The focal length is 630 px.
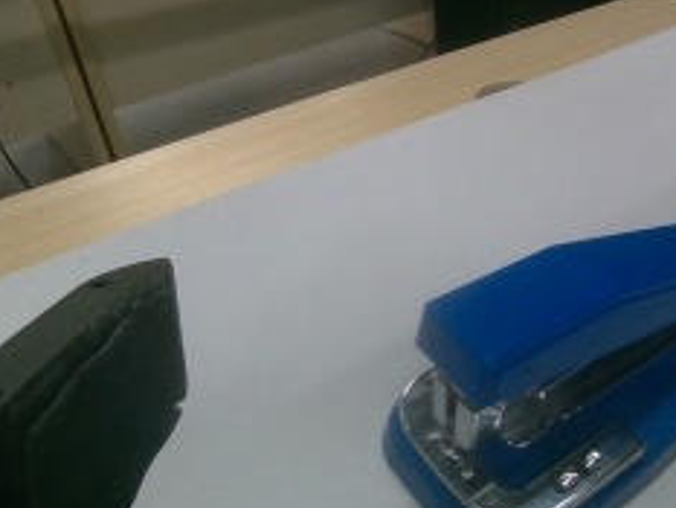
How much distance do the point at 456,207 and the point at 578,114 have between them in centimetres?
10.6

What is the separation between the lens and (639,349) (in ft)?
0.54

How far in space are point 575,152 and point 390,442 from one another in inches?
7.18

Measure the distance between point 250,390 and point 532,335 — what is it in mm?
100

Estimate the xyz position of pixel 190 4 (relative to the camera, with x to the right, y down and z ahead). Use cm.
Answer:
(-30.1, -51.7, 133.3)

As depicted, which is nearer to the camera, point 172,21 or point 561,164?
point 561,164

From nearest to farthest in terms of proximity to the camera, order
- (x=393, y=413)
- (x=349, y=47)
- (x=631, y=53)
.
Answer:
(x=393, y=413), (x=631, y=53), (x=349, y=47)

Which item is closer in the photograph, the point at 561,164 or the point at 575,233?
the point at 575,233

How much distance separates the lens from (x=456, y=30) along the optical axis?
1.36 meters

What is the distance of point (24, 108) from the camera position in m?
1.25

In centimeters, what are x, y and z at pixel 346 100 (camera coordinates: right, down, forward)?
(0.7, -9.8, 40.0)

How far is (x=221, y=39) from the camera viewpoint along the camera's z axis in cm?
140.4

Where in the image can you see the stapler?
(578, 378)

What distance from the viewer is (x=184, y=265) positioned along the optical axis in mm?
250

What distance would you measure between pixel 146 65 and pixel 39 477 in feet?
4.59

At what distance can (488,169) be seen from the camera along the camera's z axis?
0.28 m

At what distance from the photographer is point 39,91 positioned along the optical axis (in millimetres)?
1256

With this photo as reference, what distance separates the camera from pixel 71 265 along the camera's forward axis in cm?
25.7
